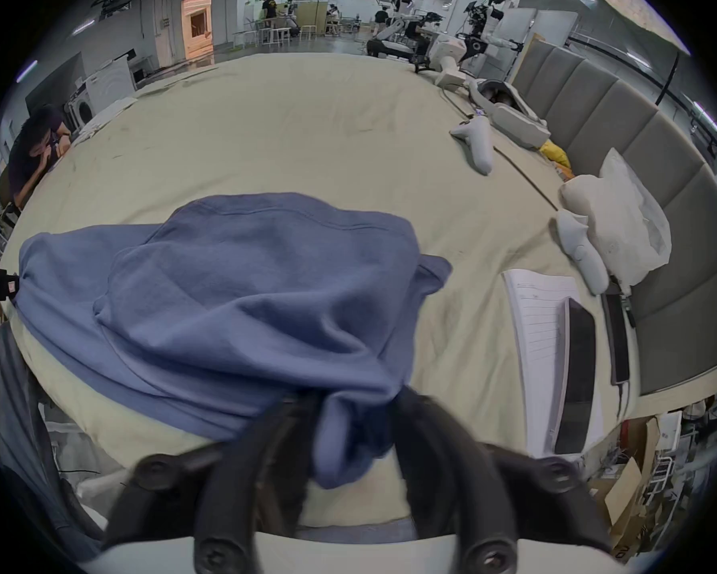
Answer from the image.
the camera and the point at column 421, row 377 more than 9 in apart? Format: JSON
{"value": false}
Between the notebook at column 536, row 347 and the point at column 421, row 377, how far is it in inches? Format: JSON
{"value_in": 4.8}
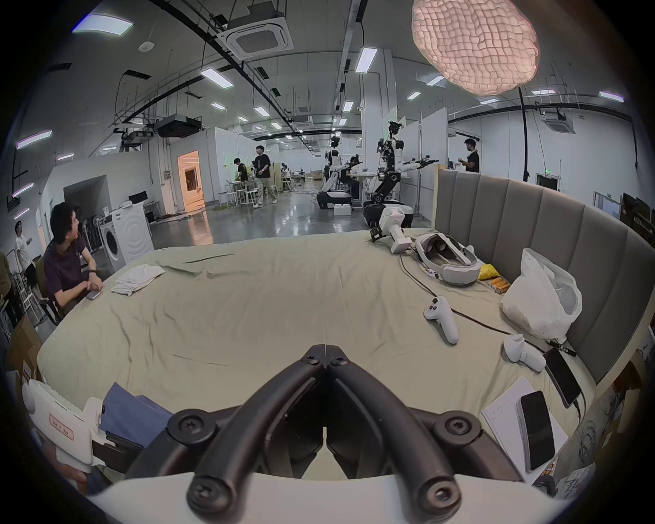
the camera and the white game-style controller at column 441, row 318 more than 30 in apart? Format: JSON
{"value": false}
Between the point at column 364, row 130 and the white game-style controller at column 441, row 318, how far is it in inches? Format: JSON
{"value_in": 238.8}
